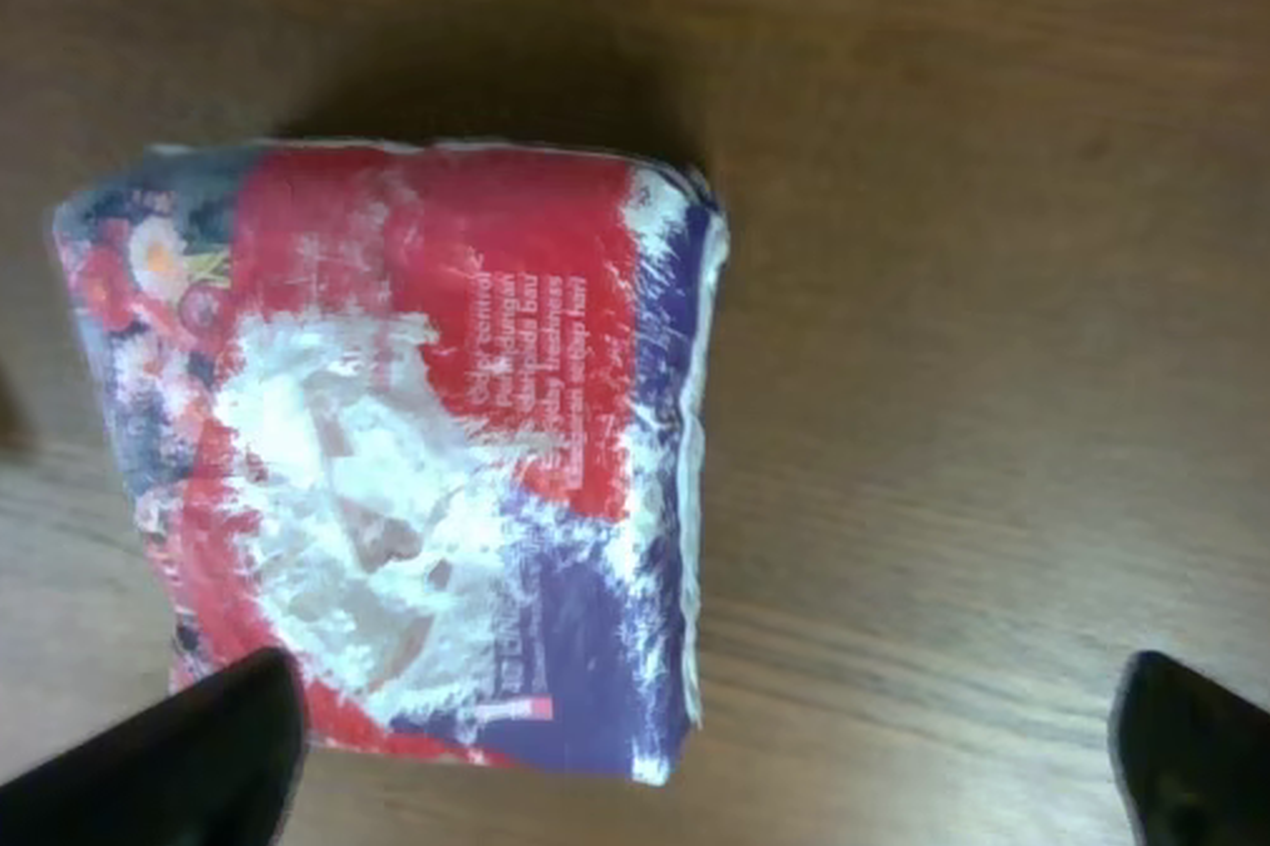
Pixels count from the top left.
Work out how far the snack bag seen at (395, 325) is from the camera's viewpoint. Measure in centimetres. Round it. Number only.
15
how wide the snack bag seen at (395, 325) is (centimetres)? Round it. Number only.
12
